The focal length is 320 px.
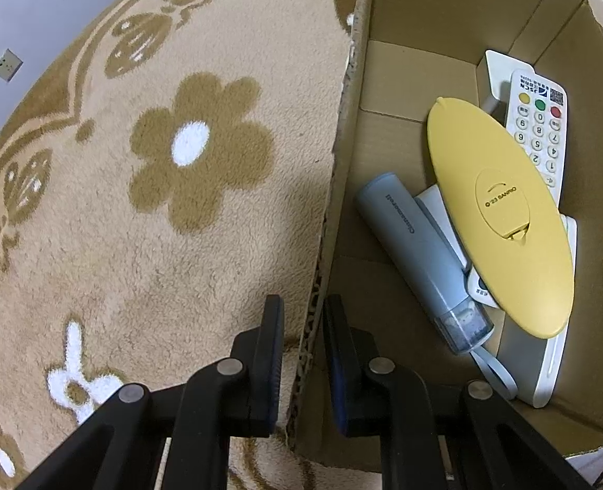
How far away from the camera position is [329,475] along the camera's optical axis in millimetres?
166

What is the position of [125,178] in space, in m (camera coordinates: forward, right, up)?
(0.206, -0.128, 0.047)

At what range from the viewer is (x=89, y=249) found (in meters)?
0.20

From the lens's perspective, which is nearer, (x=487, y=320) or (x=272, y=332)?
(x=272, y=332)

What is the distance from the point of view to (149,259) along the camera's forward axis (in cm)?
19.4

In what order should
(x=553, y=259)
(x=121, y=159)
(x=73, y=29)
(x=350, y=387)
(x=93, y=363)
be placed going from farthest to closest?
(x=73, y=29) > (x=121, y=159) > (x=93, y=363) > (x=553, y=259) > (x=350, y=387)

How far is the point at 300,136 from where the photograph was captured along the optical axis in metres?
0.20

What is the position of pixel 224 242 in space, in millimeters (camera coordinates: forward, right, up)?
(191, -46, 1)

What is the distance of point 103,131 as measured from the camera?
21.9 cm

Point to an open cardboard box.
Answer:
(348, 132)

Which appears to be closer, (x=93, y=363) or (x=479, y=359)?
(x=479, y=359)

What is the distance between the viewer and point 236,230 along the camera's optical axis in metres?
0.19

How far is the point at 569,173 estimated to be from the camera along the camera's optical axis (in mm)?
136

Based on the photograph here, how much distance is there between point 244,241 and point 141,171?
9.5cm

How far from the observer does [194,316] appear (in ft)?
0.61

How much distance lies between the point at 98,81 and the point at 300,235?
0.840 ft

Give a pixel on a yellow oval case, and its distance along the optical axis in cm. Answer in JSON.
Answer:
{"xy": [499, 215], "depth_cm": 13.1}

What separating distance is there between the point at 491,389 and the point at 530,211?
97 millimetres

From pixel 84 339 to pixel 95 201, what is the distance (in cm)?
10.3
